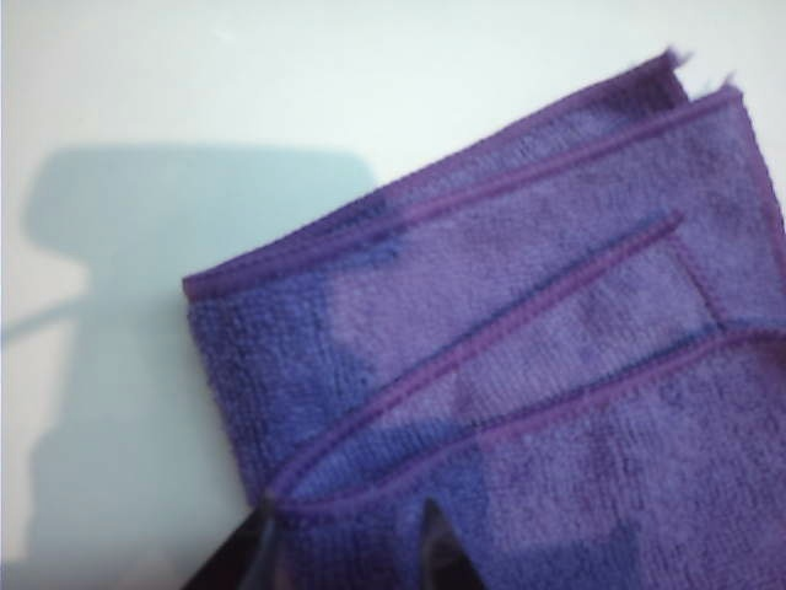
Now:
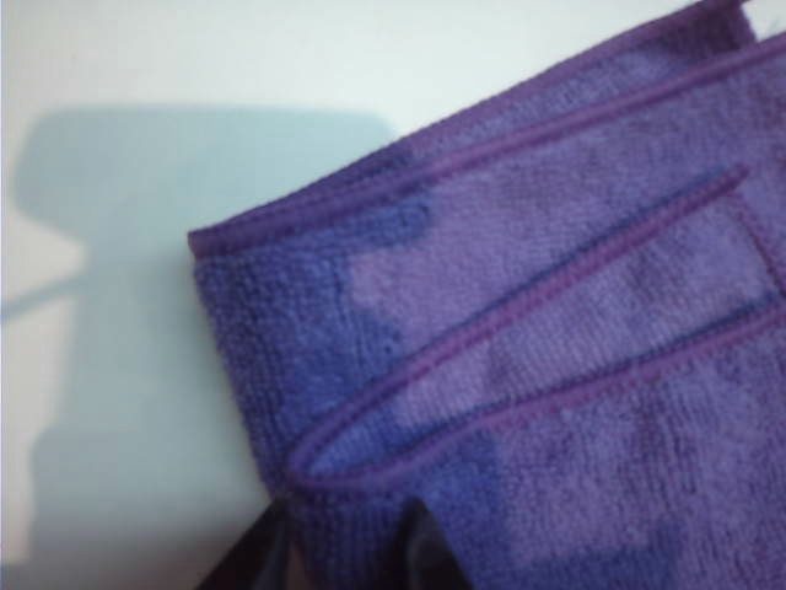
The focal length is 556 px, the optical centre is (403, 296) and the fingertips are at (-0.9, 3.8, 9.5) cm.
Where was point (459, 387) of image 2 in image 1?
[430, 416]
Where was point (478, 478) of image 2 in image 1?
[450, 501]
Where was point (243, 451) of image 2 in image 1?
[232, 477]
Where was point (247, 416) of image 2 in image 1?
[236, 444]
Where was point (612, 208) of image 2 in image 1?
[564, 250]
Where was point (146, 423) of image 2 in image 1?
[140, 445]
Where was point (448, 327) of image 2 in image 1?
[419, 360]
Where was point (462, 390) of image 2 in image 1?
[432, 418]
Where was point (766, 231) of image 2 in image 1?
[704, 270]
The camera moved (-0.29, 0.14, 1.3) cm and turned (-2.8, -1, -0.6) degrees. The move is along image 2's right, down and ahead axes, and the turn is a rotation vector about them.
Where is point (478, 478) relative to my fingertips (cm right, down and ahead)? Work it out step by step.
Match in image 1: (450, 501)
Lens distortion: small
Corrected for the turn = (450, 501) rotated by (2.8, 1, 0.6) degrees = (457, 471)
Disparity in x = 457 − 478 = -21 px
Pixels from centre = 457 − 403 = 54 px
Depth = (focal length × move right − pixels from centre × move ahead) / disparity = (556 × (-0.29) − 54 × 1.3) / (-21) = (-161.24 − 70.2) / (-21) = -231.44 / (-21) = 11.0 cm
Right of the camera = (x − centre x) × depth / focal length = (478 − 403) × 11.0 / 556 = 1.5 cm
Down from the camera = (y − centre y) × depth / focal length = (478 − 296) × 11.0 / 556 = 3.6 cm
From the fingertips = (right, down, depth) − fingertips = (1.5, 3.6, 11.0) − (-0.9, 3.8, 9.5) = (2.4, -0.2, 1.5) cm
Would the fingertips close on that exact spot? maybe
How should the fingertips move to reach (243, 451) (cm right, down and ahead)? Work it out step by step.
Match in image 1: (232, 477)
Lens distortion: small
Corrected for the turn = (232, 477) rotated by (2.8, 1, 0.6) degrees = (243, 445)
Disparity in y = 445 − 451 = -6 px, too small to triangulate
Depth by eye ≈ 12.1 cm
Right of the camera = (x − centre x) × depth / focal length = (243 − 403) × 12.1 / 556 = -3.5 cm
Down from the camera = (y − centre y) × depth / focal length = (451 − 296) × 12.1 / 556 = 3.4 cm
From the fingertips = (right, down, depth) − fingertips = (-3.5, 3.4, 12.1) − (-0.9, 3.8, 9.5) = (-2.6, -0.4, 2.6) cm
Would the fingertips close on that exact spot? no
